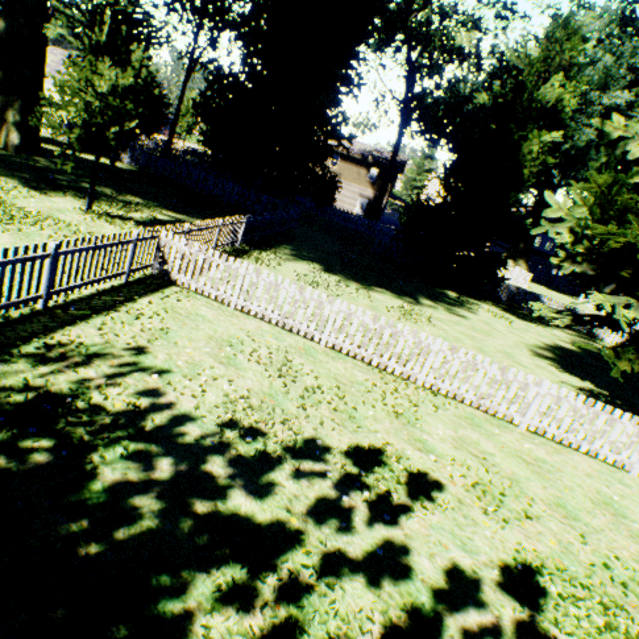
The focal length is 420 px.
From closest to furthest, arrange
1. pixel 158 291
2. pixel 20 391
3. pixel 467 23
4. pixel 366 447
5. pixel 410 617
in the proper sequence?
pixel 410 617, pixel 20 391, pixel 366 447, pixel 158 291, pixel 467 23

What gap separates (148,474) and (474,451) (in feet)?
20.2

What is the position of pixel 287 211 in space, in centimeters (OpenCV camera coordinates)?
(-182, -613, 2322)

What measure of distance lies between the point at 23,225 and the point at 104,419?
8407 mm

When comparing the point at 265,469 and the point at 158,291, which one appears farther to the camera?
the point at 158,291

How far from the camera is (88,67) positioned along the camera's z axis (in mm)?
11016

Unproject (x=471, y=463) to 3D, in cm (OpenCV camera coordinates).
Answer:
(271, 255, 802)

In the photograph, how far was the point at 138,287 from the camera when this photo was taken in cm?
1001

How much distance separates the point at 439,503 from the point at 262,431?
2.86 m

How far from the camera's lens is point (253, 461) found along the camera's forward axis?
6091mm

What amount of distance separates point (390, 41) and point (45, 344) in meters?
40.4

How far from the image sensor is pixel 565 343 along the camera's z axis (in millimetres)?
21786

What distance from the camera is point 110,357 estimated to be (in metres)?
7.05

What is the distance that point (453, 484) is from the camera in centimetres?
736

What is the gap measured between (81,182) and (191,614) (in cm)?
2010

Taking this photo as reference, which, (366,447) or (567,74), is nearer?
(366,447)

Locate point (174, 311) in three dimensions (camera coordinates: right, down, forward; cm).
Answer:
(-331, -20, 944)

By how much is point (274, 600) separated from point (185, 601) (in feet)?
2.90

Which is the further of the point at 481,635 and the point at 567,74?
the point at 567,74

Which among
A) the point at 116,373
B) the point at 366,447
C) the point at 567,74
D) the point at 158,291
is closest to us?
the point at 116,373

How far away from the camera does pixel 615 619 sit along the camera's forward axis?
5.94 meters

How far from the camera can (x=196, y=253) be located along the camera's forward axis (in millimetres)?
10533

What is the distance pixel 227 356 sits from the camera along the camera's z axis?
28.0 ft
